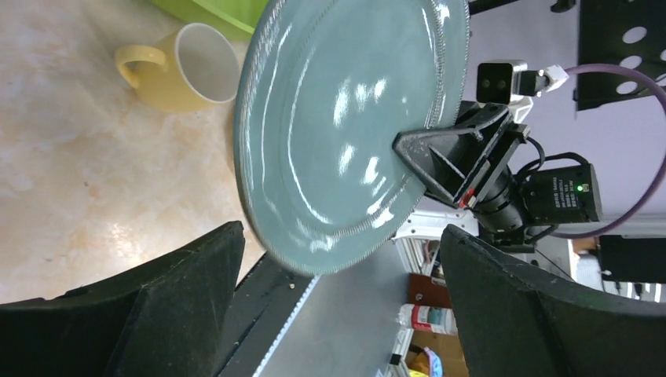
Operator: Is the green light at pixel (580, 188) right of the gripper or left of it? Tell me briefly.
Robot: Right, no doubt.
